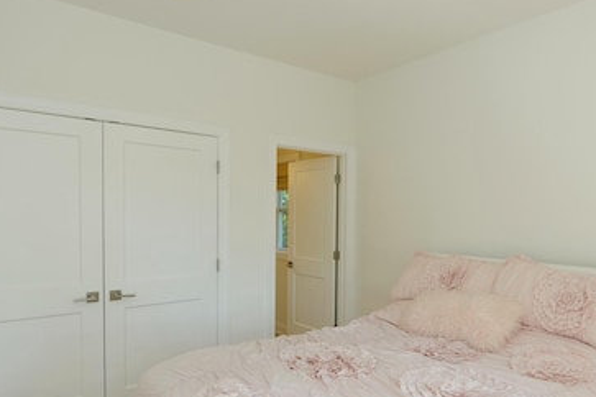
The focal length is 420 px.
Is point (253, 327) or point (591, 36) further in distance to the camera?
point (253, 327)

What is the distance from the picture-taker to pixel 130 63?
2956 mm

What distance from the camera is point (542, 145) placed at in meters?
2.50

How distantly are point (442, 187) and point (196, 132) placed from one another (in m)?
1.85

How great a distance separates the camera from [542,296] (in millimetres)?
2041

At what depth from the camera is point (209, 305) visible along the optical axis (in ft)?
10.4

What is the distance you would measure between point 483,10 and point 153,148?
2.27 meters

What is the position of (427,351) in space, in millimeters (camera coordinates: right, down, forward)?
(623, 733, 1898)

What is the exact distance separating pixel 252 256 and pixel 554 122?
231 centimetres

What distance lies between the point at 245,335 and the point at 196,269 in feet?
2.17

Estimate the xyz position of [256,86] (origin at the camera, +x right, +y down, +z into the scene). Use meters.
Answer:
(-0.29, -0.85, 3.43)

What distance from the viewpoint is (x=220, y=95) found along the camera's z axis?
3.27 m

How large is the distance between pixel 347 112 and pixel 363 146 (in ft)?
1.16

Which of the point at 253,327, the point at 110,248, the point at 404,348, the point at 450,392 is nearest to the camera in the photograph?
the point at 450,392

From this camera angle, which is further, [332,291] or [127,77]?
[332,291]

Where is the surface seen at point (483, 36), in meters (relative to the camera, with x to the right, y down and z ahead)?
(1.29, -1.10, 2.88)

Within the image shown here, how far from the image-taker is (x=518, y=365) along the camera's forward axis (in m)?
1.65

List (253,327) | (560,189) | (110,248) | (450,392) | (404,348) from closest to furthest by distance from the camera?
(450,392) < (404,348) < (560,189) < (110,248) < (253,327)

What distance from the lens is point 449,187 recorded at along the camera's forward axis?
10.1ft

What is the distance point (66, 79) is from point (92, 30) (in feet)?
1.16

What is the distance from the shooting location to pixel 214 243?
3.22 m

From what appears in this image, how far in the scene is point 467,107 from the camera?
298 cm
